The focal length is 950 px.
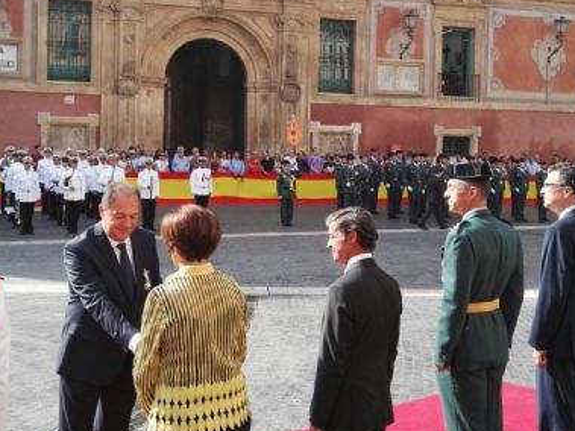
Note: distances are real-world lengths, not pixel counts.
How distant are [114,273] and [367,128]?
24.8 meters

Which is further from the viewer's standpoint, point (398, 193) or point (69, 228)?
point (398, 193)

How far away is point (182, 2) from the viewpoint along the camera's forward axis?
26818mm

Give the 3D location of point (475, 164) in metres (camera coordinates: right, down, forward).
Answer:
(1.13, -0.31, 5.81)

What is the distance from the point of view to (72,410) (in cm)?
528

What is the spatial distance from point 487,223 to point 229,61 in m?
25.4

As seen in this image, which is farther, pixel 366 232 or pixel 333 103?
pixel 333 103

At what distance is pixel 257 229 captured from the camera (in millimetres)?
20271

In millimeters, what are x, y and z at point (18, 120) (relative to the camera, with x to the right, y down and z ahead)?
(-7269, -2559, 25244)

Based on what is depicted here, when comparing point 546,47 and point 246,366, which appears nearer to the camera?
point 246,366

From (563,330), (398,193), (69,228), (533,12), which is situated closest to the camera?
(563,330)

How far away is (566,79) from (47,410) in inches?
1121

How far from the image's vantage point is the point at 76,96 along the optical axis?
84.9 feet

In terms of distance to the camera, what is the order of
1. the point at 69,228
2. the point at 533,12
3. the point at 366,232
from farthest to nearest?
1. the point at 533,12
2. the point at 69,228
3. the point at 366,232

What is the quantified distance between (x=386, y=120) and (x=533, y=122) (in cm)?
572

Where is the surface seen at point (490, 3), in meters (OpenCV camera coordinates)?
(6.69, -6.98, 31.41)

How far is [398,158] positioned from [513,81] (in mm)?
8365

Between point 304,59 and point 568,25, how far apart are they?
10.0m

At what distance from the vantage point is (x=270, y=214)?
930 inches

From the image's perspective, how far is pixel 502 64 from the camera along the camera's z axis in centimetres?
3168

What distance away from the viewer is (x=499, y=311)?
18.4 feet

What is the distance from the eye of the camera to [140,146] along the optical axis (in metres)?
26.3

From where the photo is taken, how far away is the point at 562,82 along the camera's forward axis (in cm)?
3267
